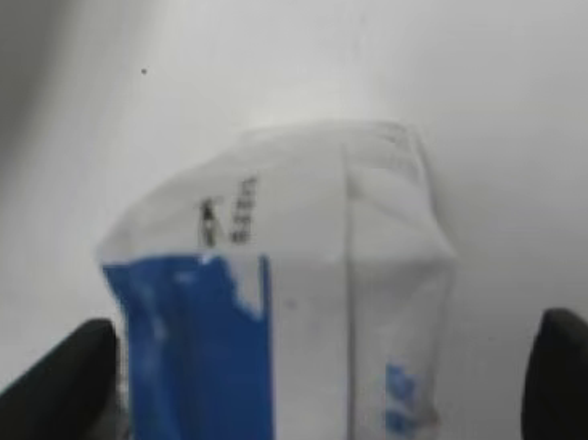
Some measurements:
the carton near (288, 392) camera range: 8.4 centimetres
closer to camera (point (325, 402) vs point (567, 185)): point (325, 402)
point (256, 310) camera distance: 8.1 centimetres
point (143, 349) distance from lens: 8.1 centimetres
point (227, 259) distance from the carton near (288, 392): 1.6 centimetres
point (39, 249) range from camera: 19.0 centimetres
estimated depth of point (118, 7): 17.5 centimetres
